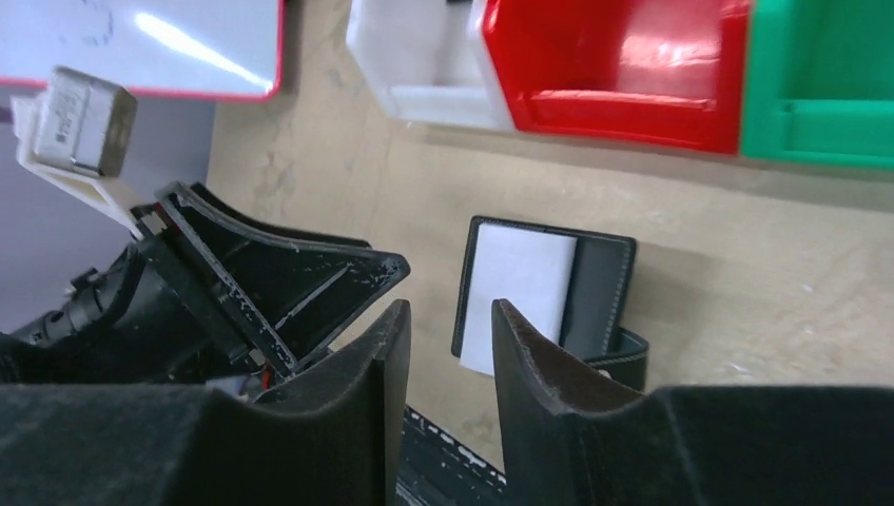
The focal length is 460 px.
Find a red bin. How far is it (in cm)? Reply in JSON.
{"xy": [619, 69], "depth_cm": 26.1}
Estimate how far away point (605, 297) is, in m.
0.253
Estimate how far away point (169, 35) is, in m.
0.465
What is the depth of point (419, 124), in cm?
37.1
